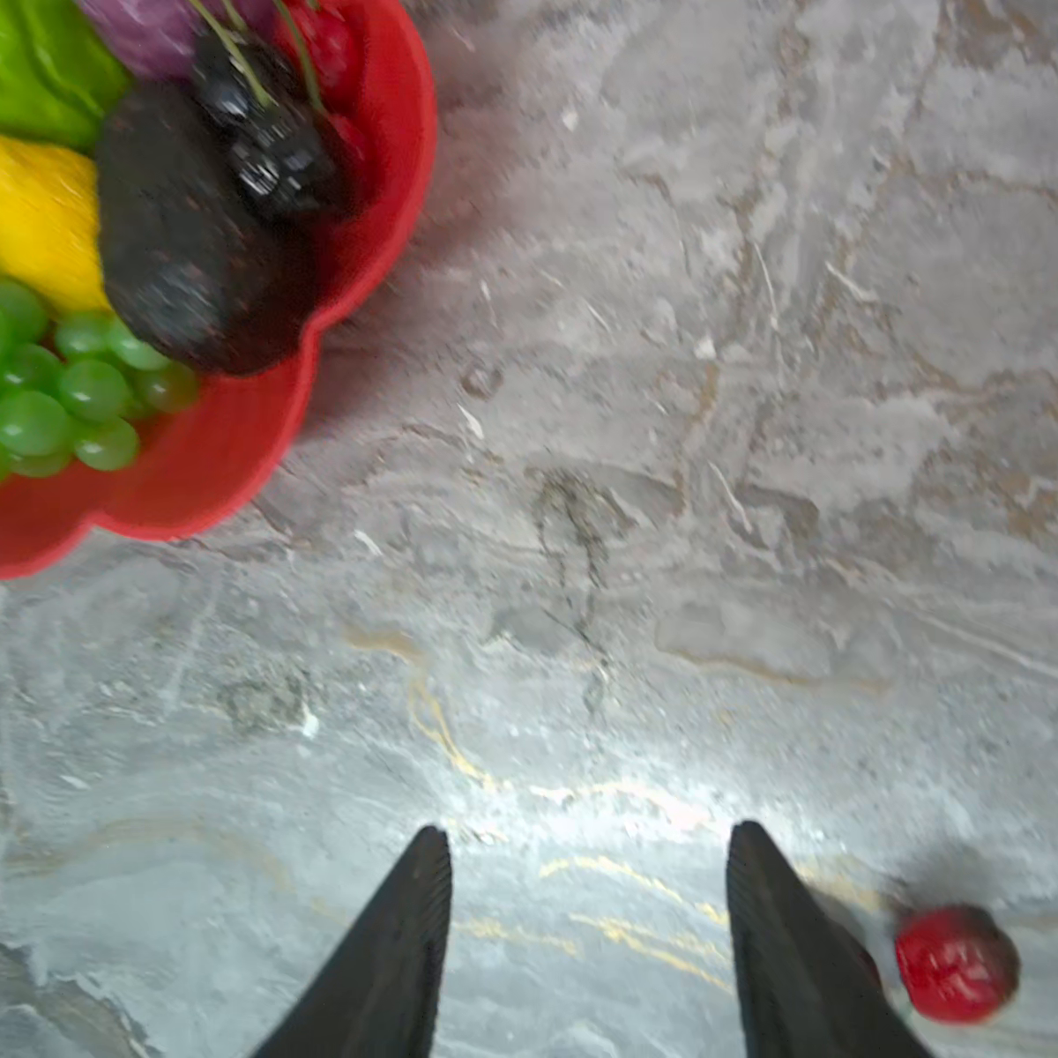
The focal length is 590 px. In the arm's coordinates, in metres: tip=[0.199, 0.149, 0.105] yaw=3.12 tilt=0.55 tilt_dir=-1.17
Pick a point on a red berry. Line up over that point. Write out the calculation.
Red berry: pixel (956, 957)
Going straight down, the gripper lands at: (652, 700)
Error right in the image ≈ 0.078 m
Error up in the image ≈ -0.048 m
Image right, in the arm's axes = (cos(yaw), sin(yaw)) = (cos(3.12), sin(3.12)) = (-1.000, 0.022)
Image up, in the arm's axes = (-sin(yaw), cos(yaw)) = (-0.022, -1.000)
Move = error right * image right + error up * image up = 0.078 * (-1.000, 0.022) + (-0.048) * (-0.022, -1.000) = (-0.077, 0.050) m
Goal = tip + move = (0.199, 0.149) + (-0.077, 0.050) = (0.122, 0.199) m
Distance to move = sqrt((-0.077)^2 + 0.050^2) = 0.092 m
Already lined up (within 0.02 m)? 0.092 >= 0.02, so no
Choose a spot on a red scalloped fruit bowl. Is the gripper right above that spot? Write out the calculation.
Red scalloped fruit bowl: pixel (10, 531)
Going straight down, the gripper lands at: (652, 700)
Error right in the image ≈ -0.197 m
Error up in the image ≈ 0.051 m
Image right, in the arm's axes = (cos(yaw), sin(yaw)) = (cos(3.12), sin(3.12)) = (-1.000, 0.022)
Image up, in the arm's axes = (-sin(yaw), cos(yaw)) = (-0.022, -1.000)
Move = error right * image right + error up * image up = -0.197 * (-1.000, 0.022) + 0.051 * (-0.022, -1.000) = (0.196, -0.055) m
Goal = tip + move = (0.199, 0.149) + (0.196, -0.055) = (0.395, 0.094) m
Distance to move = sqrt(0.196^2 + (-0.055)^2) = 0.204 m
Lined up (within 0.02 m)? 0.204 >= 0.02, so no
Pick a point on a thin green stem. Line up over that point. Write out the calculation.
Thin green stem: pixel (309, 75)
Going straight down, the gripper lands at: (652, 700)
Error right in the image ≈ -0.100 m
Error up in the image ≈ 0.183 m
Image right, in the arm's axes = (cos(yaw), sin(yaw)) = (cos(3.12), sin(3.12)) = (-1.000, 0.022)
Image up, in the arm's axes = (-sin(yaw), cos(yaw)) = (-0.022, -1.000)
Move = error right * image right + error up * image up = -0.100 * (-1.000, 0.022) + 0.183 * (-0.022, -1.000) = (0.096, -0.185) m
Goal = tip + move = (0.199, 0.149) + (0.096, -0.185) = (0.295, -0.036) m
Distance to move = sqrt(0.096^2 + (-0.185)^2) = 0.208 m
Already lined up (within 0.02 m)? 0.208 >= 0.02, so no
